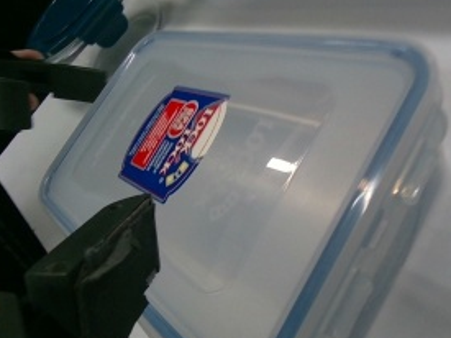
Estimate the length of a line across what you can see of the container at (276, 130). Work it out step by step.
Real size ~ 19.2 cm
Opposite edges: (44, 203), (419, 218)
Size in the image = sqrt((419 - 44)**2 + (218 - 203)**2) = 375 px
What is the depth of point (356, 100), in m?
0.11
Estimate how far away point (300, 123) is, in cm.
11.8
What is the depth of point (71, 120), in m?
0.39
